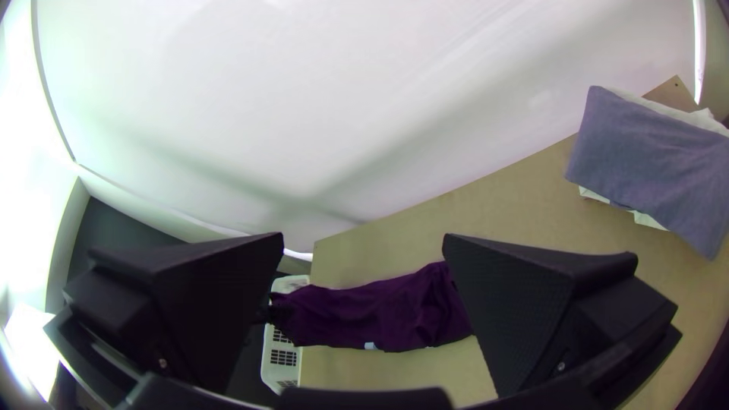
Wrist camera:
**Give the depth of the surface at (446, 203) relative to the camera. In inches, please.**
Relative to the camera, the surface at (446, 203) sits at a depth of 22.5 in.

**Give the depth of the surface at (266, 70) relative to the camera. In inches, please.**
Relative to the camera, the surface at (266, 70) sits at a depth of 16.4 in.

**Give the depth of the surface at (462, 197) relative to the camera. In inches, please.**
Relative to the camera, the surface at (462, 197) sits at a depth of 21.3 in.

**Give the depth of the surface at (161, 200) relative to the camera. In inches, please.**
Relative to the camera, the surface at (161, 200) sits at a depth of 35.0 in.

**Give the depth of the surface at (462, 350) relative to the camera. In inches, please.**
Relative to the camera, the surface at (462, 350) sits at a depth of 15.0 in.

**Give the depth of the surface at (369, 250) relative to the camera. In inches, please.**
Relative to the camera, the surface at (369, 250) sits at a depth of 28.1 in.

